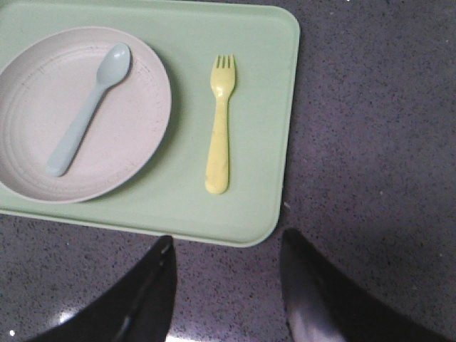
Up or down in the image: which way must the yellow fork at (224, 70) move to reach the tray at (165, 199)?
Down
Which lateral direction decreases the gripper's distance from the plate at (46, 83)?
Left
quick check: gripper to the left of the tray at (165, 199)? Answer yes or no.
No
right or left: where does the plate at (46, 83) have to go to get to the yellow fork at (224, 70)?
Right
